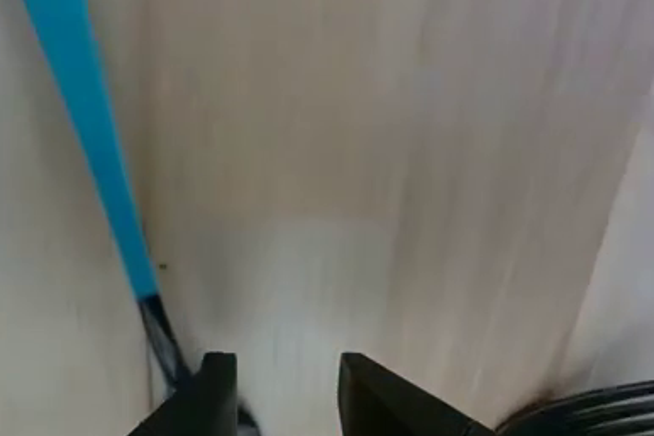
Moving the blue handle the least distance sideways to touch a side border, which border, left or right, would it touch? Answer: left
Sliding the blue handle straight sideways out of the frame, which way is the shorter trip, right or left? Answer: left
